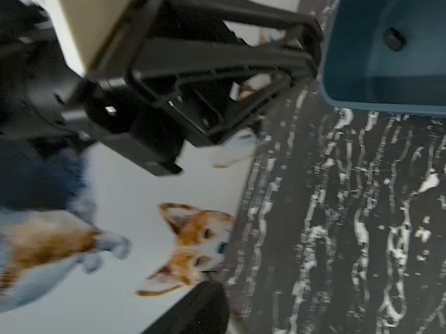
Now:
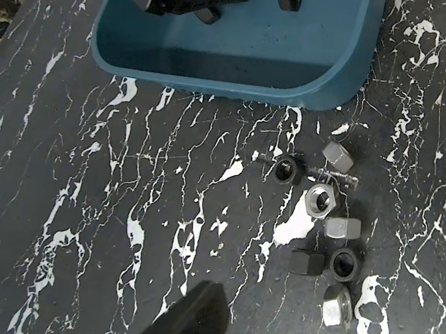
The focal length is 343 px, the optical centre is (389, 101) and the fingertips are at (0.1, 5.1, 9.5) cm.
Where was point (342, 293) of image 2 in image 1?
out of view
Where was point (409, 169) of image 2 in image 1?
out of view
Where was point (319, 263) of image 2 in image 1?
out of view
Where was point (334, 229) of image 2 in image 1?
out of view
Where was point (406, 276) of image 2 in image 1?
out of view
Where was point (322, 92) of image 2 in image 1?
out of view
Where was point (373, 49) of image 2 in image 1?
out of view
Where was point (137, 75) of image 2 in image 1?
[348, 106]
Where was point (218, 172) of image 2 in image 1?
[417, 184]
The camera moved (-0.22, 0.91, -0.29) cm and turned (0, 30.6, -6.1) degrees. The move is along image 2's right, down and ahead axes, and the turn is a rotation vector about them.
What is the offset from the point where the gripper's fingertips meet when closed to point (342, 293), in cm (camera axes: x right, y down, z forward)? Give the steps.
Match in image 1: out of view, so can't triangulate
Depth by eye ~ 22.7 cm
Right of the camera ~ -3.1 cm
Down from the camera ~ 11.8 cm
From the fingertips = (right, down, depth) - fingertips = (-3.1, 11.8, 22.7) - (0.1, 5.1, 9.5) = (-3.2, 6.7, 13.2) cm
Between the fingers? no
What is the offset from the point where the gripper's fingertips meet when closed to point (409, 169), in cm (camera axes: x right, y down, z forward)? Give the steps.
Match in image 1: out of view, so can't triangulate
Depth by eye ~ 25.7 cm
Right of the camera ~ 1.6 cm
Down from the camera ~ 4.7 cm
From the fingertips = (right, down, depth) - fingertips = (1.6, 4.7, 25.7) - (0.1, 5.1, 9.5) = (1.5, -0.4, 16.2) cm
Between the fingers? no
